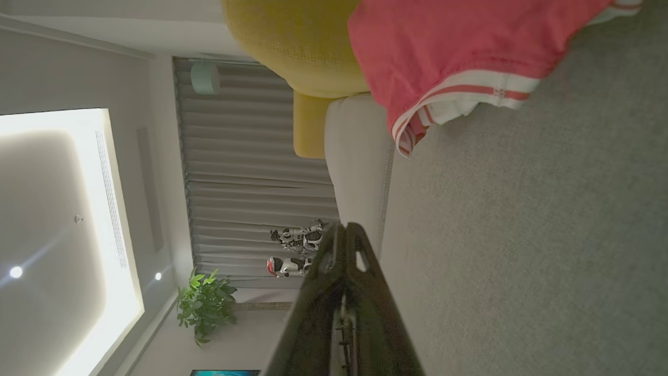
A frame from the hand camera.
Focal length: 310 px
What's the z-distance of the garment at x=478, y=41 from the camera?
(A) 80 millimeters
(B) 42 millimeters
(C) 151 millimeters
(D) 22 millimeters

(C)

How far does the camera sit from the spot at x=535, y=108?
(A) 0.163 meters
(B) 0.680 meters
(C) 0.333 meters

(A)

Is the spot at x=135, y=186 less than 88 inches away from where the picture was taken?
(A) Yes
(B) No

(B)

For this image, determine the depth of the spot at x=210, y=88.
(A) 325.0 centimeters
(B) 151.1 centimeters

(A)

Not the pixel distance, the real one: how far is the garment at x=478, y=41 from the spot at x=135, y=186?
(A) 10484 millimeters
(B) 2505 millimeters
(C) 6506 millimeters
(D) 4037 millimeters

(D)

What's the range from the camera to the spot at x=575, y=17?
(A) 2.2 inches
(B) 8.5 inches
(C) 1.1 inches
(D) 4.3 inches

(D)

